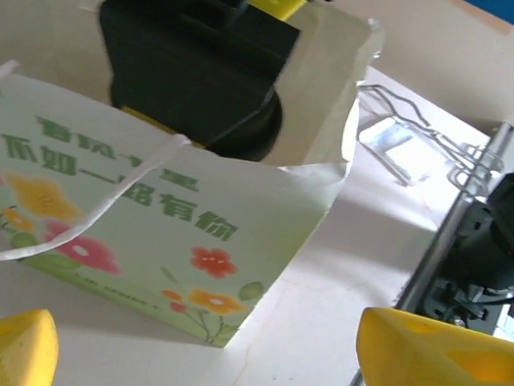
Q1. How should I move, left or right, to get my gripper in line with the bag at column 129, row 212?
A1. left

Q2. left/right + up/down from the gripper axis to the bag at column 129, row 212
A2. left by 1.6 in; down by 1.4 in

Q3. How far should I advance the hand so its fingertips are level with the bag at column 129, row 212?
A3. 4.6 in

